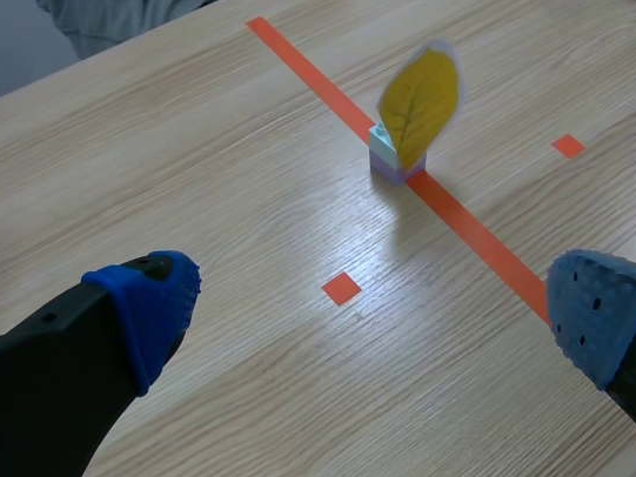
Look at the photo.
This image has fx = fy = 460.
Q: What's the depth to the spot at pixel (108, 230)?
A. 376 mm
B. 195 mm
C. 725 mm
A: A
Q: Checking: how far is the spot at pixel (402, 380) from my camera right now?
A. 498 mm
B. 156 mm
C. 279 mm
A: C
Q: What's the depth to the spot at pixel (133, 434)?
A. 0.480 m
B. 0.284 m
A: B
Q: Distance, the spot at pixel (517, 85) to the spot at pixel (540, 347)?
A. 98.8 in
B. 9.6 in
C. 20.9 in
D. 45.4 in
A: B
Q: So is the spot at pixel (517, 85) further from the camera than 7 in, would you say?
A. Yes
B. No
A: A
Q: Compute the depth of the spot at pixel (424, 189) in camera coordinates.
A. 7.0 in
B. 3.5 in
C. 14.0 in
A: C
